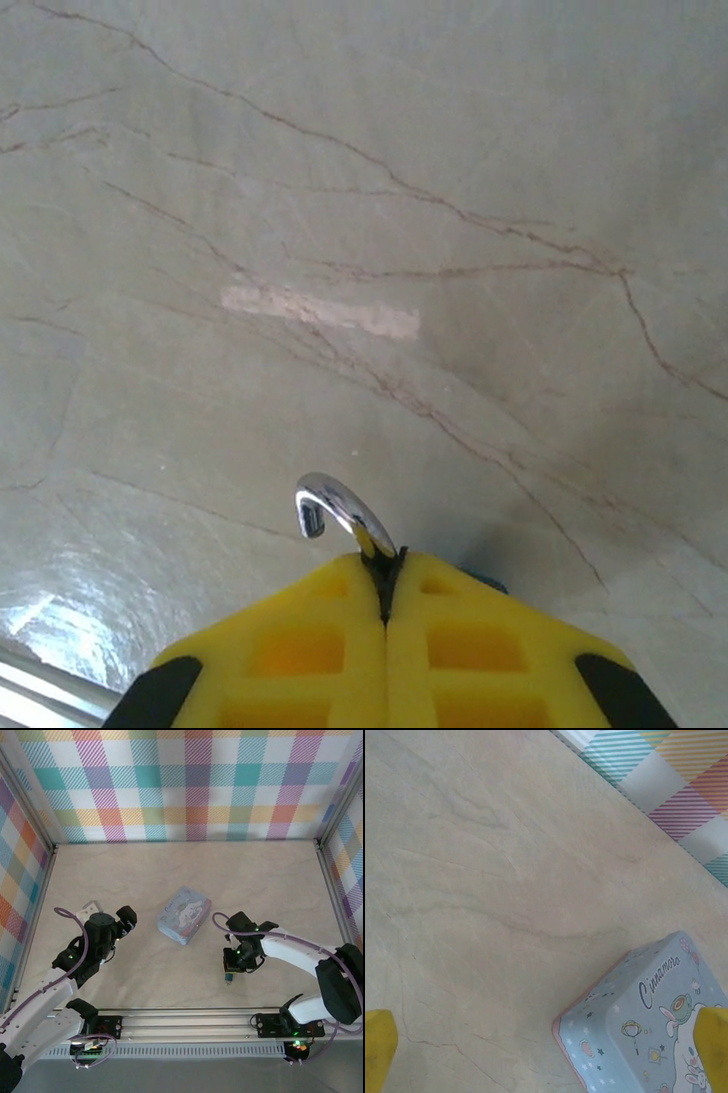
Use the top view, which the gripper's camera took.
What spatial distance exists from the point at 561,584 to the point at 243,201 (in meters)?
0.085

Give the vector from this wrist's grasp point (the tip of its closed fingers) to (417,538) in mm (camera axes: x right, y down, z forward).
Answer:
(7, -2, 20)

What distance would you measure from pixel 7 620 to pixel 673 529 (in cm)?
20.2

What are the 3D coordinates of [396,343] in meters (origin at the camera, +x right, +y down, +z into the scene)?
(0.005, -0.003, 0.095)

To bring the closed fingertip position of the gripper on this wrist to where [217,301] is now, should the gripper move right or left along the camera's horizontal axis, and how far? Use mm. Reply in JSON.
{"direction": "left", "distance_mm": 29}

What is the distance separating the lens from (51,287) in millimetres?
117

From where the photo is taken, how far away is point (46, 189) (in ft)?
0.349

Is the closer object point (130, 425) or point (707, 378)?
point (707, 378)

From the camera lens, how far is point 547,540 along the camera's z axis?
102mm

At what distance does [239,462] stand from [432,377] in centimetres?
4.7

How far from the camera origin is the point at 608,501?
0.309ft

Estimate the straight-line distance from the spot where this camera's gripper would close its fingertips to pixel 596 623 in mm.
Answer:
43

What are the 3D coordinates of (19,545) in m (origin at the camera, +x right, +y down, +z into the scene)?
(-0.097, 0.051, 0.168)

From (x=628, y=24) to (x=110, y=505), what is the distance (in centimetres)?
14.0

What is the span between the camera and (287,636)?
0.072 meters

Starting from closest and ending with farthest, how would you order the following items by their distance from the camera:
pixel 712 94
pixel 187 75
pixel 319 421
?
pixel 712 94, pixel 187 75, pixel 319 421

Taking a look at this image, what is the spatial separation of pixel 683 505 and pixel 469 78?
0.070 meters

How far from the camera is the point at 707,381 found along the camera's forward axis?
0.080m

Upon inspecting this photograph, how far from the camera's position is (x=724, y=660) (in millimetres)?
100

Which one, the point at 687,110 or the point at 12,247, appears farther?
the point at 12,247

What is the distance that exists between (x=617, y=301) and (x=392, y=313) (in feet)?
0.107

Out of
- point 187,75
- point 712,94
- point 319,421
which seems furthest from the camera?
point 319,421

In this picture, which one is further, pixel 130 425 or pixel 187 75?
pixel 130 425

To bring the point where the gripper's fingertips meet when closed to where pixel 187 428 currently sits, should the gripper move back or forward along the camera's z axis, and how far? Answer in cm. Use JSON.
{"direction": "forward", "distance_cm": 2.9}

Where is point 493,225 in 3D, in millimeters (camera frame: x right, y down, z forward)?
(18, -19, 81)

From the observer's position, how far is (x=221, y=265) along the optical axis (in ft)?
0.329

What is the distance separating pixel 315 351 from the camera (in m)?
0.102
